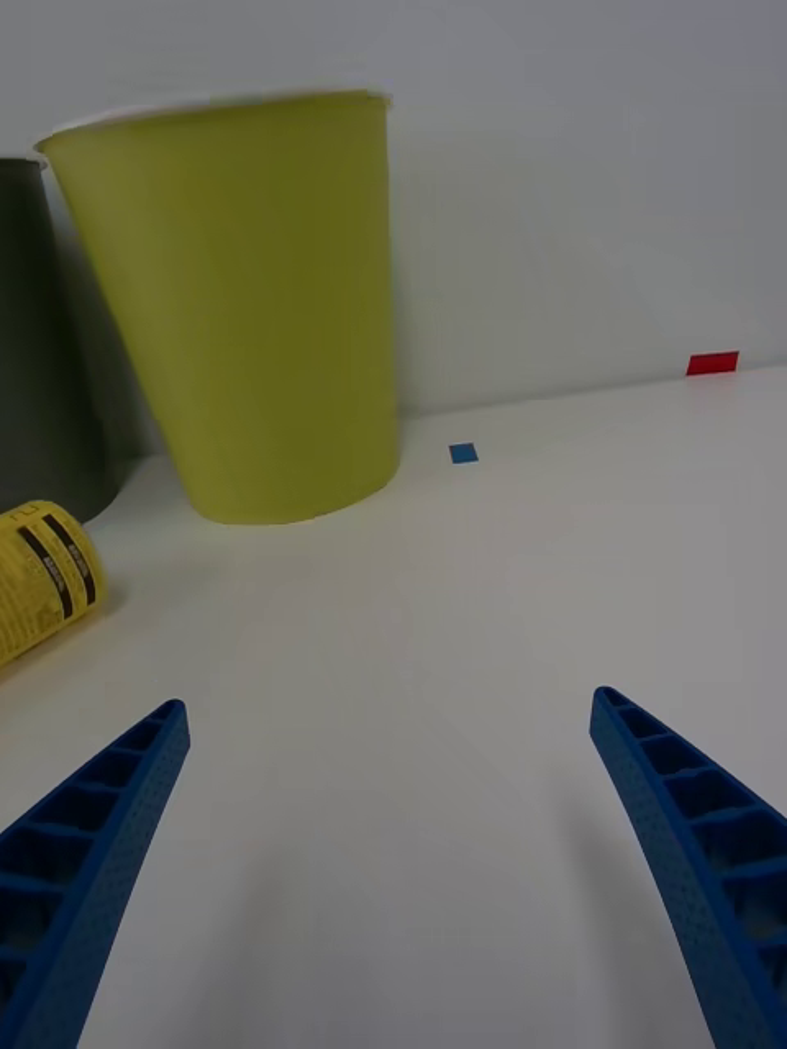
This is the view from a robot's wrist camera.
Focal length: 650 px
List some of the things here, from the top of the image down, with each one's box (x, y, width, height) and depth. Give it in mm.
- yellow-green bucket: [38, 92, 360, 431], 334 mm
- dark gray bucket: [0, 159, 116, 362], 430 mm
- yellow cylindrical container: [0, 502, 107, 163], 303 mm

